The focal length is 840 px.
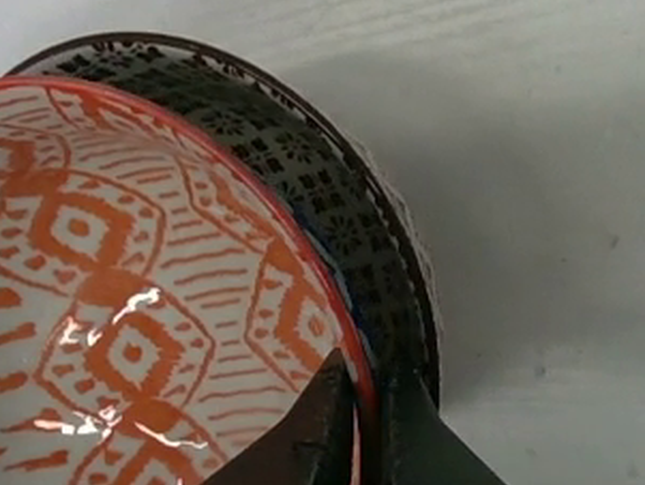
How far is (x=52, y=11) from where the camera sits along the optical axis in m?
0.24

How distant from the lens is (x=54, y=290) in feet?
0.61

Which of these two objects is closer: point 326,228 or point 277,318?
point 326,228

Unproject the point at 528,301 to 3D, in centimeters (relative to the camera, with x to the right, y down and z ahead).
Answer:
(4.9, 1.4, 19.4)

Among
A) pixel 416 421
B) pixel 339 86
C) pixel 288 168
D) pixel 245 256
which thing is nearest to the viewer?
pixel 416 421

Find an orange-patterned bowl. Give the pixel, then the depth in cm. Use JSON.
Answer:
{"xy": [33, 292], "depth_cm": 18.4}

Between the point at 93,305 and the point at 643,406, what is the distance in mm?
127

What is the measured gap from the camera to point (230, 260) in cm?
17.7

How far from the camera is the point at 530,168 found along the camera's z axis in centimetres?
18.8

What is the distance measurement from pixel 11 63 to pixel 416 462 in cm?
19.8

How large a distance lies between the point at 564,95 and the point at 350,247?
75 mm

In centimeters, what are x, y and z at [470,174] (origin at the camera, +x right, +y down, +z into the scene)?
(3.5, -1.6, 19.4)

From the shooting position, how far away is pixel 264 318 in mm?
177

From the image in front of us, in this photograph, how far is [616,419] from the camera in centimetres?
19.0

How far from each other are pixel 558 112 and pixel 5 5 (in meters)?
0.16

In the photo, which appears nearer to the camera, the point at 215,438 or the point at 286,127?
the point at 286,127

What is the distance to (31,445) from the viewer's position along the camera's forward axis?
0.604ft

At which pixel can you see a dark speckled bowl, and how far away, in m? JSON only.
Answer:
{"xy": [333, 194], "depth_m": 0.137}

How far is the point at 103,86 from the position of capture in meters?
0.15
